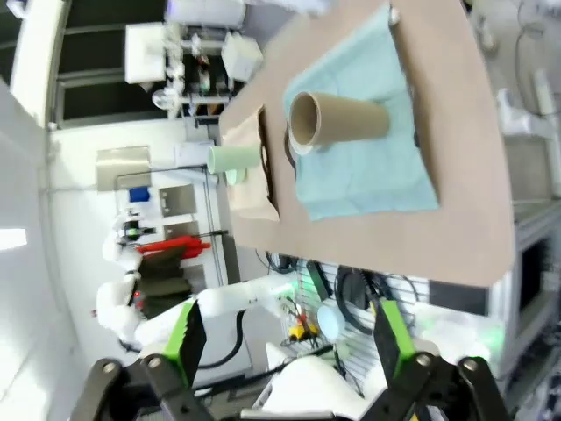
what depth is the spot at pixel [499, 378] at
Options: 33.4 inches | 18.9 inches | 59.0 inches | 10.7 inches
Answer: 18.9 inches
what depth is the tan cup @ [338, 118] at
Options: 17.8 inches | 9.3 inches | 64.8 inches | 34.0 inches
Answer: 17.8 inches
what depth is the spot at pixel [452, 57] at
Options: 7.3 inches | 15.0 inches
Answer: 15.0 inches
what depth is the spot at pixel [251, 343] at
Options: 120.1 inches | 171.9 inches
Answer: 171.9 inches
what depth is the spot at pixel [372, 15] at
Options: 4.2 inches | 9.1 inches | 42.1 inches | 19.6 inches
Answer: 19.6 inches
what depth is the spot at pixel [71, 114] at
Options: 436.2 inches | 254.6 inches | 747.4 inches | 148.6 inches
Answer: 148.6 inches
